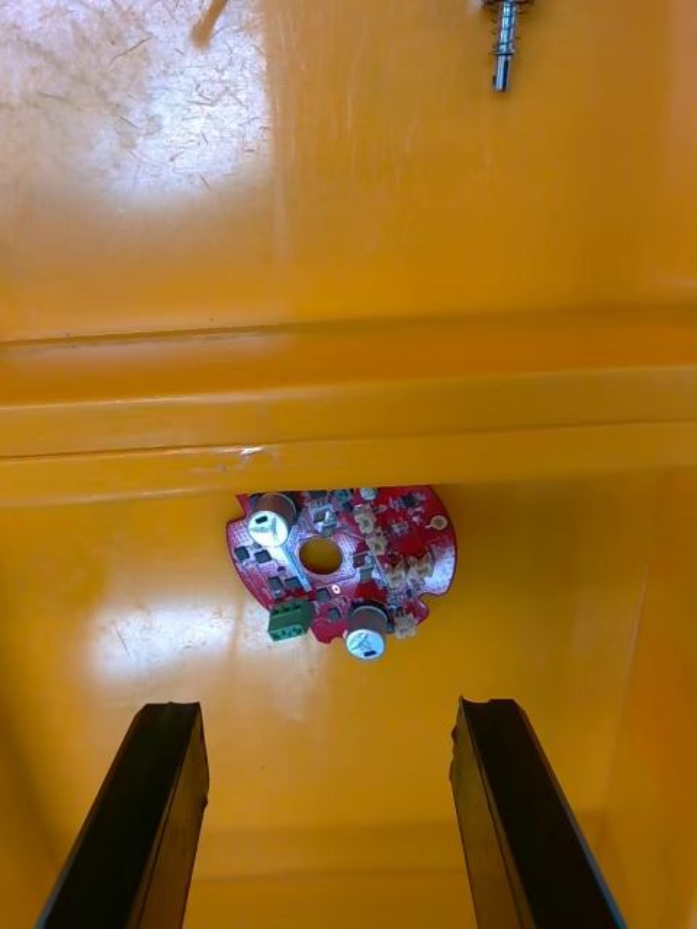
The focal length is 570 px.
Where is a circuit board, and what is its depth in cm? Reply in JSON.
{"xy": [392, 549], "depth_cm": 22.4}
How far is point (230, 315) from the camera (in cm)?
20.1
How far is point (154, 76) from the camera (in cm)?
17.4
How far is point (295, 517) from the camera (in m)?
0.22
